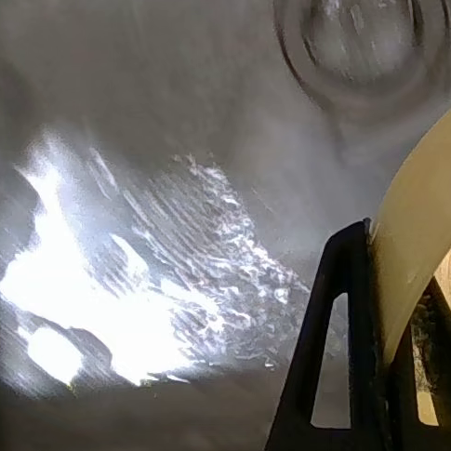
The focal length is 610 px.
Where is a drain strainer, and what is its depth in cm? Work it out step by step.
Location: (361, 6)
Opposite edges: (277, 26), (448, 26)
Size in the image = 448 − 277 = 171 px
True size ≈ 11.5 cm
Depth = focal length × true size / size in the image = 610 × 11.5 / 171 = 41.0 cm
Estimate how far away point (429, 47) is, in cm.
39.7
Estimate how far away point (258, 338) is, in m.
0.396
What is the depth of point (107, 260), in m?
0.363
